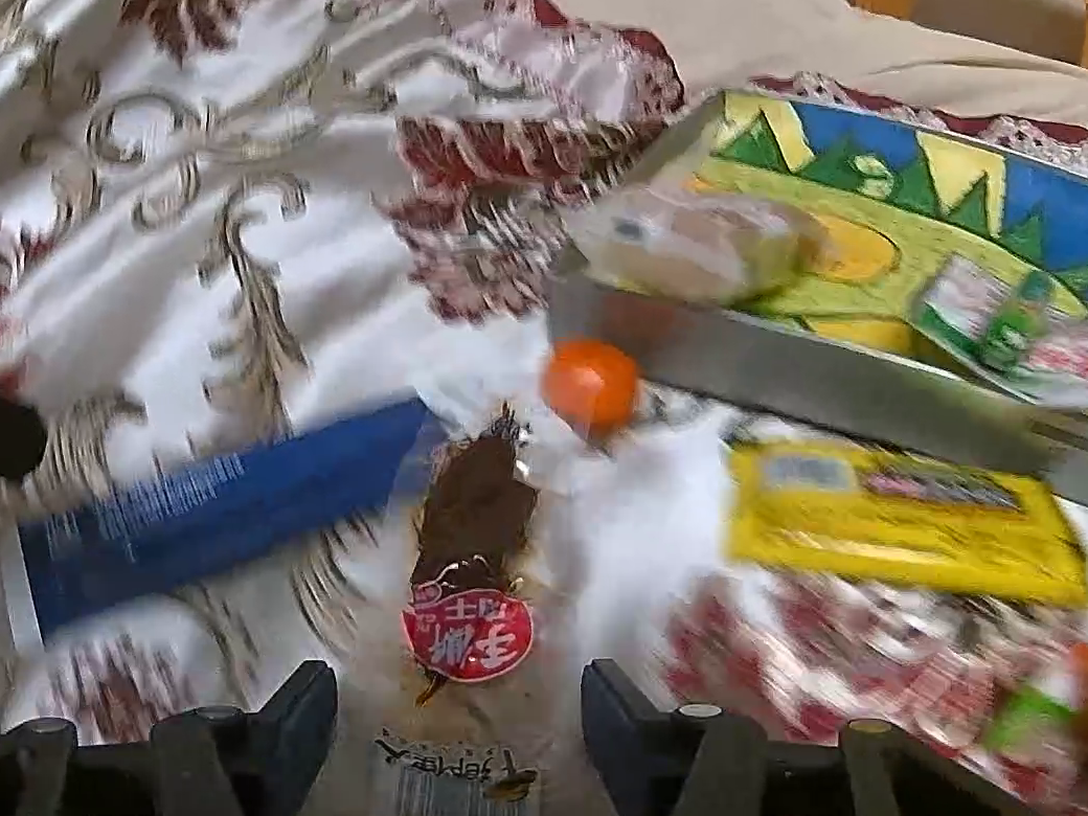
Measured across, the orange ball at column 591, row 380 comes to 3.3 centimetres.
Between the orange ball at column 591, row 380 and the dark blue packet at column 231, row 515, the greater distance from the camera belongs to the orange ball.
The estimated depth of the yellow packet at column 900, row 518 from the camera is 18.7 centimetres.
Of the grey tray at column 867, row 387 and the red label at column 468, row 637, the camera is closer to the red label.
